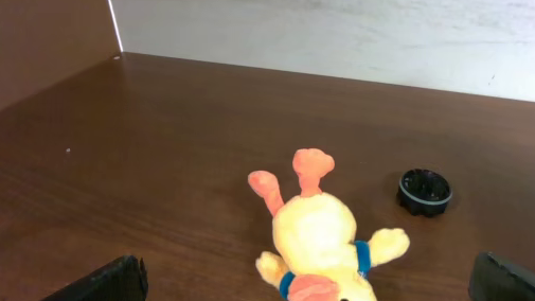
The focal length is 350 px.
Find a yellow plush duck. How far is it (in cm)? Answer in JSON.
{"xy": [317, 275], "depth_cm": 22.7}
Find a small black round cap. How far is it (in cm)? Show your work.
Position in the image: (426, 193)
Opposite edges: (399, 189), (451, 196)
Apparent size = √((451 − 399)² + (196 − 189)²) = 52 px
Real size ≈ 5.1 cm
Depth = focal length × real size / apparent size = 350 × 5.1 / 52 = 34.3 cm
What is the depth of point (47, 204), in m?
0.343
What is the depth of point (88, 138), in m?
0.441
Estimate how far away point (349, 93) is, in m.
0.571
